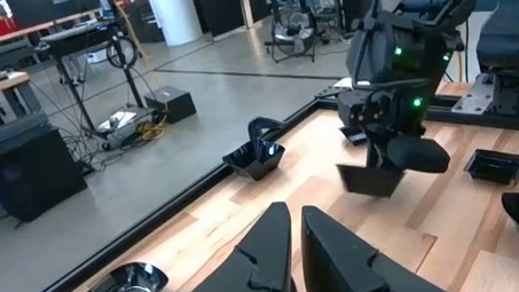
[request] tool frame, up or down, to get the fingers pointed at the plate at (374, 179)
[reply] It's down.
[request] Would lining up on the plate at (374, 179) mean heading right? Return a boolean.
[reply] True
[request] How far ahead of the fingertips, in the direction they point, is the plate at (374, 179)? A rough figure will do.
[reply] 35 cm more.
